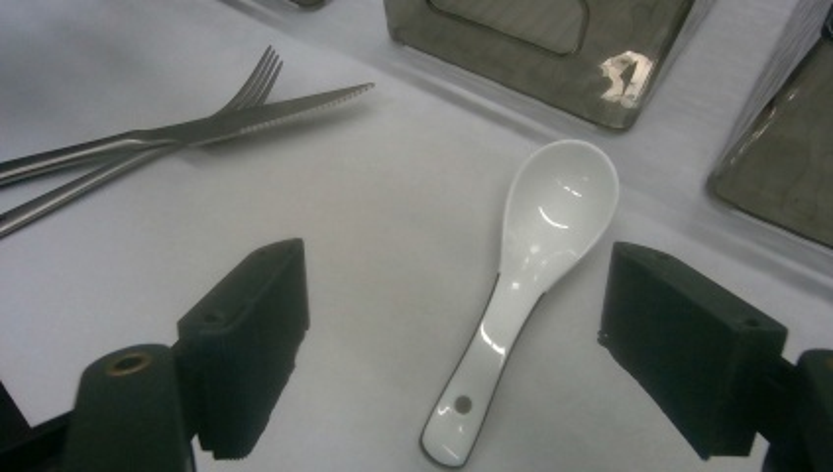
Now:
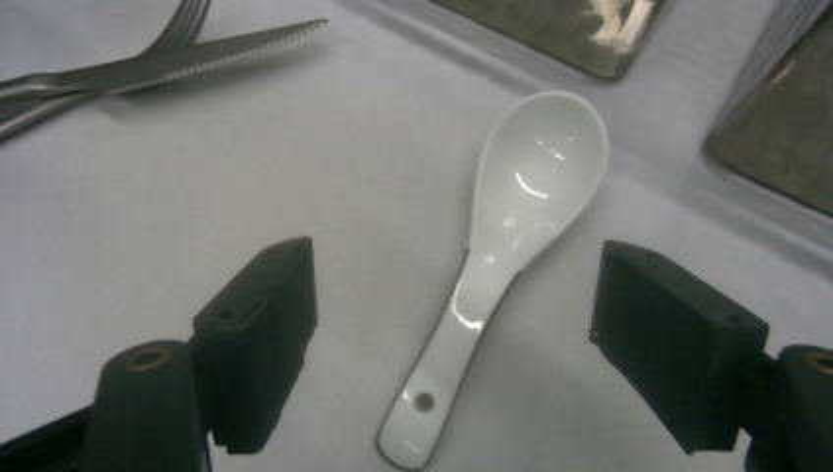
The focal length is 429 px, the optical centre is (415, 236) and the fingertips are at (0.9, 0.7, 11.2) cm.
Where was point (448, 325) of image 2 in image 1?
[482, 339]
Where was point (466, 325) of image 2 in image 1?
[498, 339]
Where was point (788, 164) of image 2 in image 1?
[784, 201]
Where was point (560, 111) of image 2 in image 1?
[576, 156]
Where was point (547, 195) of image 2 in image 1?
[567, 227]
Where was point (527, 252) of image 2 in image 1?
[551, 276]
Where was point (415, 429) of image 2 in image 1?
[455, 429]
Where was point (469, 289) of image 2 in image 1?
[500, 308]
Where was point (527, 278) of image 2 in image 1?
[552, 299]
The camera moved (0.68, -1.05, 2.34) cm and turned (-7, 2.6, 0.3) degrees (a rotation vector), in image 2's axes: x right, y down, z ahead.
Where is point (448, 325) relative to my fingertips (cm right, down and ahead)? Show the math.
In image 1: (482, 339)
Lens distortion: small
Corrected for the turn = (482, 339) rotated by (7, -2.6, -0.3) degrees = (461, 284)
Disparity in y = 284 - 325 = -41 px
Pixels from centre = 284 - 236 = 48 px
Depth = (focal length * move down - pixels from centre * move ahead) / disparity = (429 * (-1.05) - 48 * 2.34) / (-41) = (-450.45 - 112.32) / (-41) = -562.77 / (-41) = 13.7 cm
Right of the camera = (x - centre x) * depth / focal length = (448 - 415) * 13.7 / 429 = 1.1 cm
Down from the camera = (y - centre y) * depth / focal length = (325 - 236) * 13.7 / 429 = 2.8 cm
Offset = (right, down, depth) - fingertips = (1.1, 2.8, 13.7) - (0.9, 0.7, 11.2) = (0.2, 2.1, 2.5) cm
Between the fingers? no
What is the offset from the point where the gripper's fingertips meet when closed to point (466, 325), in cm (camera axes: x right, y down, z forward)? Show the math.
In image 1: (498, 339)
Lens distortion: small
Corrected for the turn = (498, 339) rotated by (7, -2.6, -0.3) degrees = (477, 284)
Disparity in y = 284 - 325 = -41 px
Pixels from centre = 284 - 236 = 48 px
Depth = (focal length * move down - pixels from centre * move ahead) / disparity = (429 * (-1.05) - 48 * 2.34) / (-41) = (-450.45 - 112.32) / (-41) = -562.77 / (-41) = 13.7 cm
Right of the camera = (x - centre x) * depth / focal length = (466 - 415) * 13.7 / 429 = 1.6 cm
Down from the camera = (y - centre y) * depth / focal length = (325 - 236) * 13.7 / 429 = 2.8 cm
Offset = (right, down, depth) - fingertips = (1.6, 2.8, 13.7) - (0.9, 0.7, 11.2) = (0.7, 2.1, 2.5) cm
Between the fingers? no
